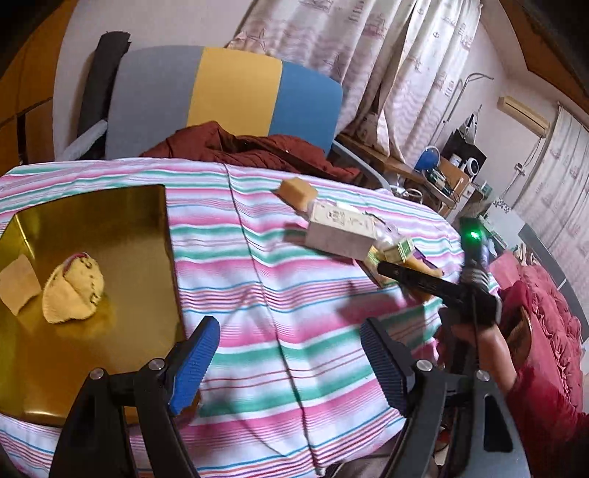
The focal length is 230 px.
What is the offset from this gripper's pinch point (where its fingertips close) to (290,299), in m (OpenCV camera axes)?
(0.002, 0.015, 0.133)

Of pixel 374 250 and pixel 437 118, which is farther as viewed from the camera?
pixel 437 118

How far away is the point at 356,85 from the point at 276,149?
2.961 ft

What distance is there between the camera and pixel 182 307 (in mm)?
206

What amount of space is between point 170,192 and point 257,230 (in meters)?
0.17

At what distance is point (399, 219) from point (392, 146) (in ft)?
3.51

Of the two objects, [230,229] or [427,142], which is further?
[427,142]

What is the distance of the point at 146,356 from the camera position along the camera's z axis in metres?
0.16

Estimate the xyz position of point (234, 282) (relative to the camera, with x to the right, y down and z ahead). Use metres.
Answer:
(-0.062, 0.028, 0.248)

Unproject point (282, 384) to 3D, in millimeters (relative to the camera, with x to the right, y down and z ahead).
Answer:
(-7, 115, 181)

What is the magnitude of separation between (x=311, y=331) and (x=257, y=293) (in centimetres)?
7.2

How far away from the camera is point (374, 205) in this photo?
57.8 cm

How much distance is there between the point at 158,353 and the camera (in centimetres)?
16.7

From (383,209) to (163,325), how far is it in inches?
22.86

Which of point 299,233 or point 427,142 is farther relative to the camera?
point 427,142

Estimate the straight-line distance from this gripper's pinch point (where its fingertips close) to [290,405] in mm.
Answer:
102

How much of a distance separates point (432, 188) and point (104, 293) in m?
2.12

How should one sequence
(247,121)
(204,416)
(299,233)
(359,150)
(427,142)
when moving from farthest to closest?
(427,142)
(359,150)
(247,121)
(299,233)
(204,416)

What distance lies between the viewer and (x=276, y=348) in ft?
0.68

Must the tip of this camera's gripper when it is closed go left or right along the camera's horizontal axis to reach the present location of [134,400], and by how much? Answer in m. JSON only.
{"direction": "left", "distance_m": 0.058}

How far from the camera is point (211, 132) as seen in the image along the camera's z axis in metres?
0.55

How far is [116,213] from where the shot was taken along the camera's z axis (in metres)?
0.25

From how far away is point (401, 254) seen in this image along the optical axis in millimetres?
324

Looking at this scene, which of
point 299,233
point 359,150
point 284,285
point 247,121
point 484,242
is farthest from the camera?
point 359,150

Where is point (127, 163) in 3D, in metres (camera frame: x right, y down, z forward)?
(-0.352, -0.205, 0.367)

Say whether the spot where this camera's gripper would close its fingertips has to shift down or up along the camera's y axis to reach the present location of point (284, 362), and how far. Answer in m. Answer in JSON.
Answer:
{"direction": "down", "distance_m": 0.065}

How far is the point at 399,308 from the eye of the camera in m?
0.30
